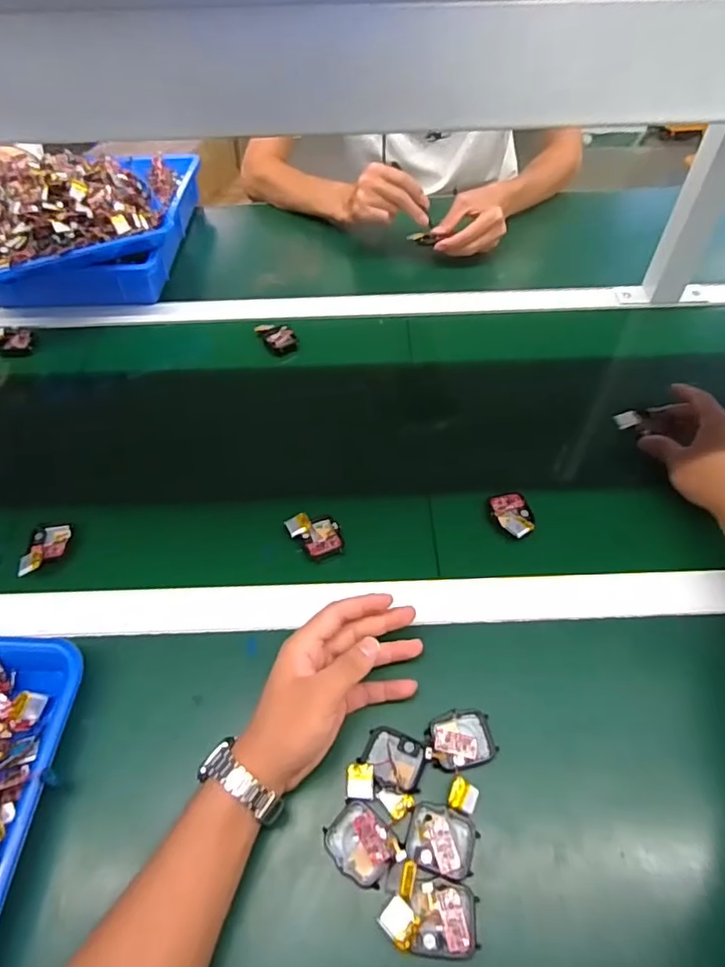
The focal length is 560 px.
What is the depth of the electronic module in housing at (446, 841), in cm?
37.6
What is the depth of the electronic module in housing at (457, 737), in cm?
41.2
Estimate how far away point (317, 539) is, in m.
0.519
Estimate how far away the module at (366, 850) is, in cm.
37.4
